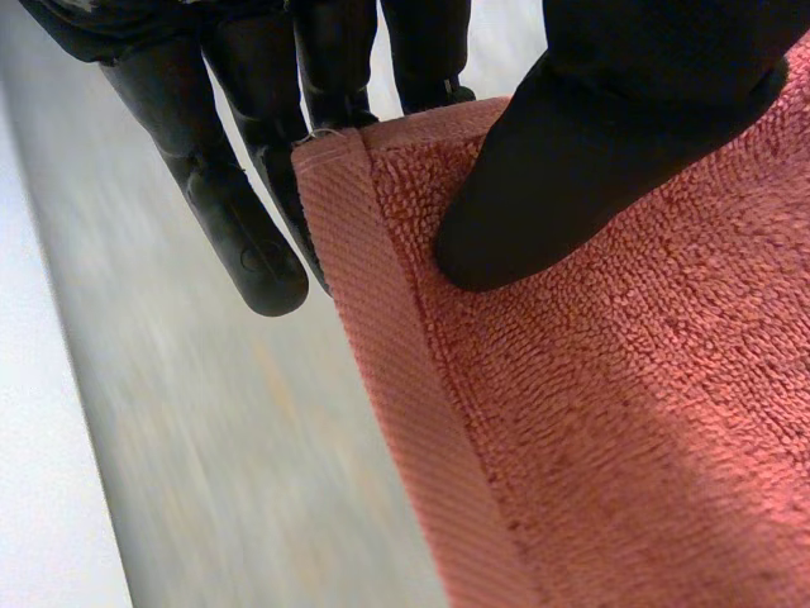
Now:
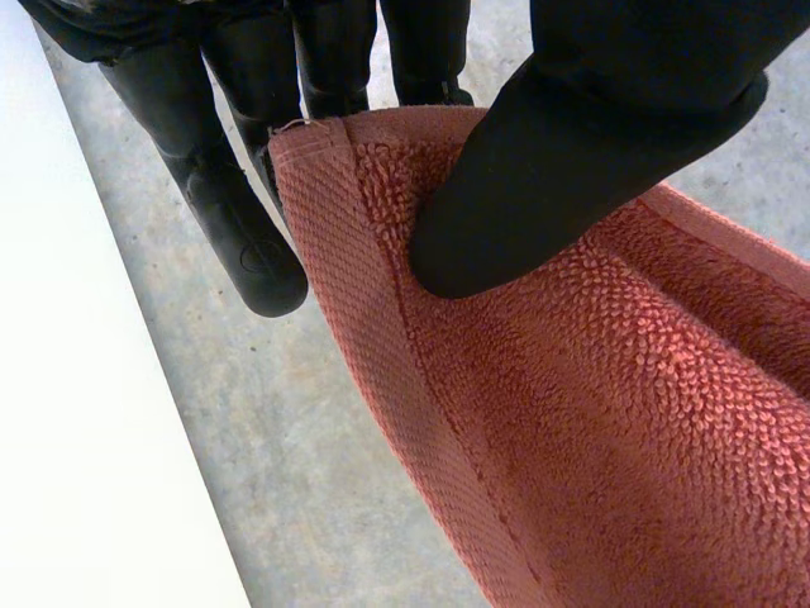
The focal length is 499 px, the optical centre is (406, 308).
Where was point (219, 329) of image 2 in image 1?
[202, 517]
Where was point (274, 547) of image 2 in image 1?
out of view
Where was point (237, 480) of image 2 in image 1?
out of view
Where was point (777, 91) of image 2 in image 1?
out of view
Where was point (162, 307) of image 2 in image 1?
[134, 490]
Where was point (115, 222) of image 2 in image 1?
[88, 388]
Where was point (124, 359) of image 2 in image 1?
[70, 576]
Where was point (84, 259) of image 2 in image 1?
[33, 443]
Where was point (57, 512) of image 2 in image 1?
out of view
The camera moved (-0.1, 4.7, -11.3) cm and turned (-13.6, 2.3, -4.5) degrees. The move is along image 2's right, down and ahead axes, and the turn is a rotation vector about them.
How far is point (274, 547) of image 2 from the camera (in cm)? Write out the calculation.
In image 1: out of view, so can't triangulate
Estimated depth ≈ 62.4 cm
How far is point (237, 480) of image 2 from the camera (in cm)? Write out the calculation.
In image 1: out of view, so can't triangulate
Estimated depth ≈ 64.1 cm
